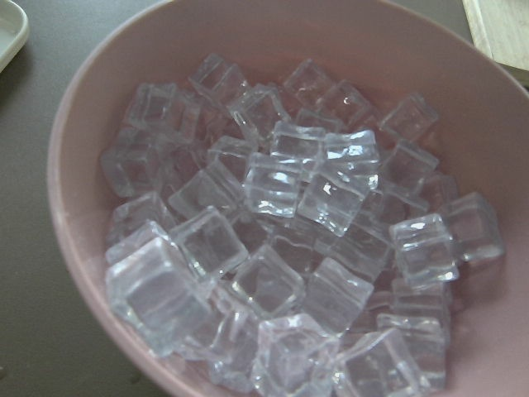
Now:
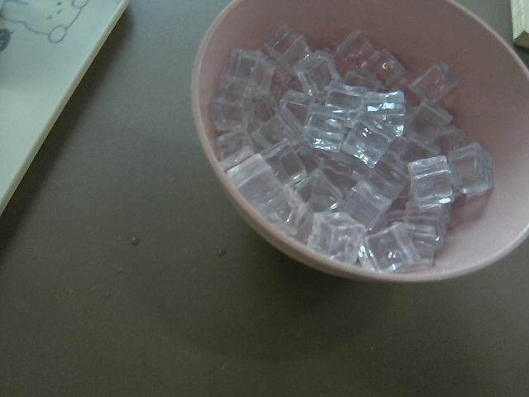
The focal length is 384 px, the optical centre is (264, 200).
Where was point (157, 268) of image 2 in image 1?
hidden
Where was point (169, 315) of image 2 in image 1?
hidden
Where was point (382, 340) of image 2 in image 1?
hidden
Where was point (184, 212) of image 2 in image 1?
hidden
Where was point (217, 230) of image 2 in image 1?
hidden
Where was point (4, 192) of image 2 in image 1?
out of view
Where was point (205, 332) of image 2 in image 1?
hidden
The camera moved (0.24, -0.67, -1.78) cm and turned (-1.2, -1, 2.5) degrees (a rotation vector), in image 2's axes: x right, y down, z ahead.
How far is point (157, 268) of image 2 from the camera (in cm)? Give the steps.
Match in image 1: hidden, so can't triangulate
Depth by eye ≈ 22.5 cm
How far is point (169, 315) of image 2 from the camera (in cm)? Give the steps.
Match in image 1: hidden, so can't triangulate
Depth by eye ≈ 21.3 cm
